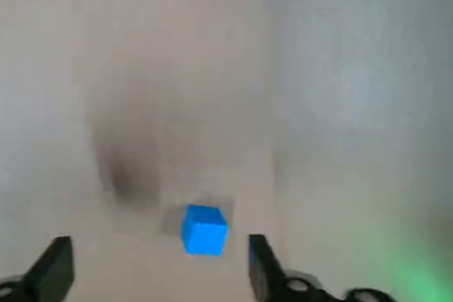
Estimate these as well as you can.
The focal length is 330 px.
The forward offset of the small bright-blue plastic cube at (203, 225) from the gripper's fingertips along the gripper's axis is 34 mm.
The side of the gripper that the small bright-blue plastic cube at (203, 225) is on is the right.
